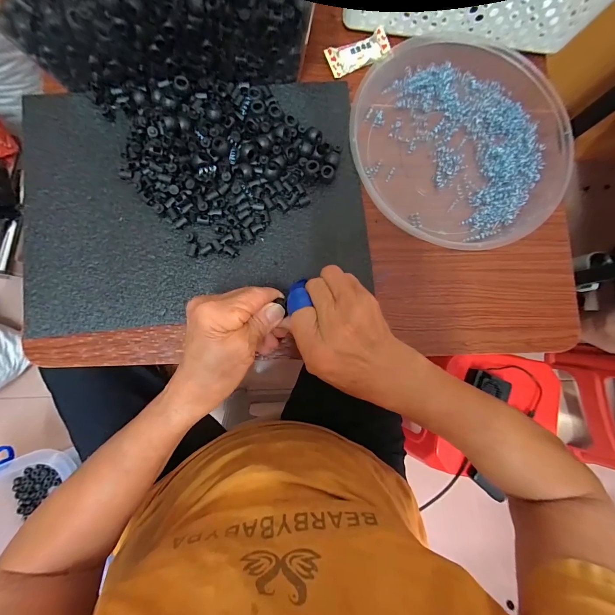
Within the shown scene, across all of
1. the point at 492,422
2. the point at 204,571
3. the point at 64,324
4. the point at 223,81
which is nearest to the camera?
the point at 204,571

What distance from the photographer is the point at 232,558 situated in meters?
0.216

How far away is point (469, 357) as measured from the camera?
591 mm

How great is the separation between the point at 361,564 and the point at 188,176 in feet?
1.165

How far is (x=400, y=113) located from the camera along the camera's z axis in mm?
344

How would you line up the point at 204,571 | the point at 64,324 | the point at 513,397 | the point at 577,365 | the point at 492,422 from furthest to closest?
the point at 577,365 > the point at 513,397 > the point at 64,324 > the point at 492,422 > the point at 204,571

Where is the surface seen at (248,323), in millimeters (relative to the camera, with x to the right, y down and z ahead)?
(-46, 12, 235)

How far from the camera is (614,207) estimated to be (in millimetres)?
1008

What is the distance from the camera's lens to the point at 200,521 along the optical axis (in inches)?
10.12

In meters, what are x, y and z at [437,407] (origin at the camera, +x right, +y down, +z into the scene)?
(0.105, 0.080, 0.242)

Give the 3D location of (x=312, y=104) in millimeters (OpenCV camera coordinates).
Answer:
(5, -221, 326)

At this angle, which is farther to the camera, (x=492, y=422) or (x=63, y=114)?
(x=63, y=114)

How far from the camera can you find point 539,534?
9.34 inches

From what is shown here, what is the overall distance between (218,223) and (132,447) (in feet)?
0.684

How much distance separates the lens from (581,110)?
66.5cm

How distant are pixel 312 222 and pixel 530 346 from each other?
0.900 feet

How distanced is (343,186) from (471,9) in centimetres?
24.4

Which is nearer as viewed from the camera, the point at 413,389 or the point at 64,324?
the point at 413,389

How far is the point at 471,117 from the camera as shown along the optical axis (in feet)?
1.127

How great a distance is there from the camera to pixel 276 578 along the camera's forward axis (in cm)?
20.7

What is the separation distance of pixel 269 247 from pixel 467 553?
670 millimetres

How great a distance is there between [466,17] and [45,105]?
459mm

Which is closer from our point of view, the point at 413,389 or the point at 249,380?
the point at 413,389
